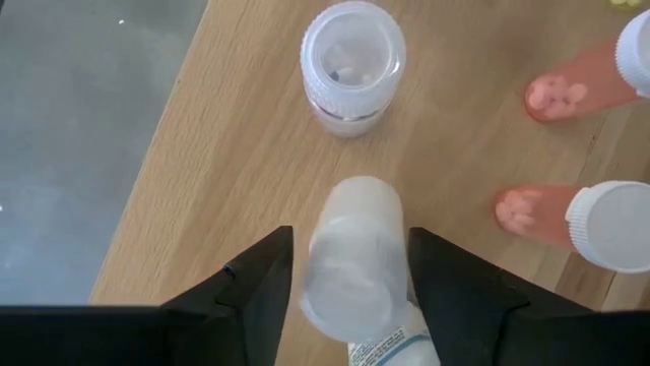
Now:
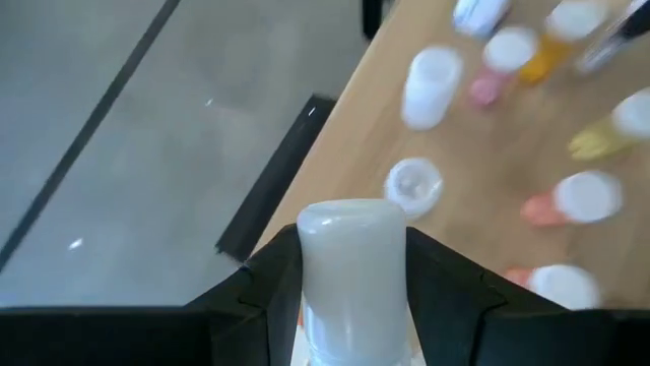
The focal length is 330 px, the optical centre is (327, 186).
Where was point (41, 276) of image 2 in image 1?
out of view
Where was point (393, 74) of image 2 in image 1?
out of view
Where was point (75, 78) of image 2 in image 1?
out of view
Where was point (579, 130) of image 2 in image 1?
out of view
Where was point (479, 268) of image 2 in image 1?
on the gripper
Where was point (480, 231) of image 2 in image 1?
[464, 138]
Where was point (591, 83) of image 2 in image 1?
out of view
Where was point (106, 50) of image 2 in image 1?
out of view
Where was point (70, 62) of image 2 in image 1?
out of view
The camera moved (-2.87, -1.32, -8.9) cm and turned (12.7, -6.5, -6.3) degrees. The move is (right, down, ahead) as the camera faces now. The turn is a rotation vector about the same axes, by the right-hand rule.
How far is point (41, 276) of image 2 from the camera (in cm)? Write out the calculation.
In image 1: out of view, so can't triangulate
Depth ≈ 137.7 cm
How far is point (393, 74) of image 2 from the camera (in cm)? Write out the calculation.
In image 1: out of view, so can't triangulate
Depth ≈ 27.3 cm
